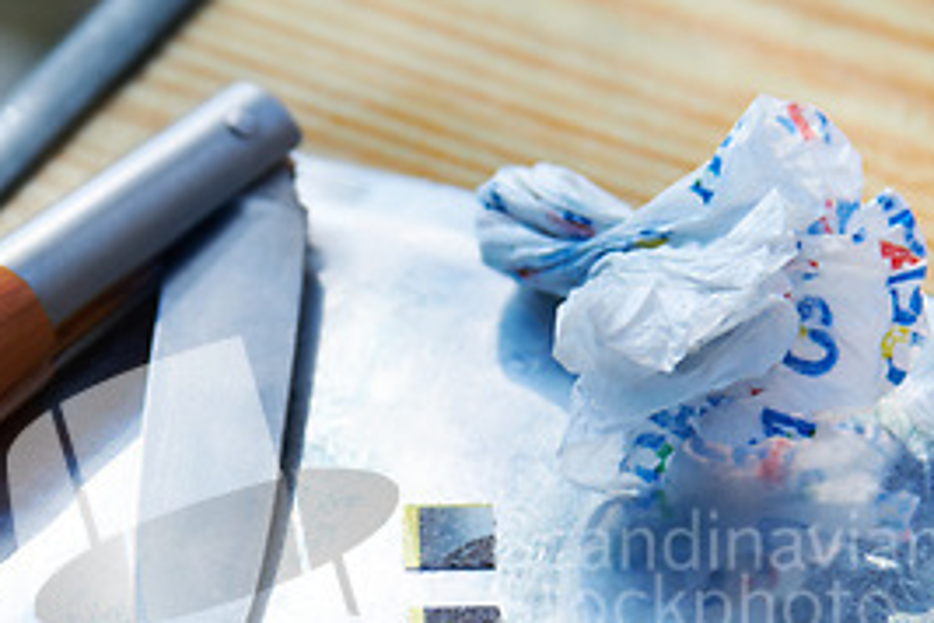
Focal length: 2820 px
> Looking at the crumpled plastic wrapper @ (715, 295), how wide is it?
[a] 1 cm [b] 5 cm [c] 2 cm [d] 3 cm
[b] 5 cm
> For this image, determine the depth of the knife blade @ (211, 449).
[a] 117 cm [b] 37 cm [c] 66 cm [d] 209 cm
[b] 37 cm
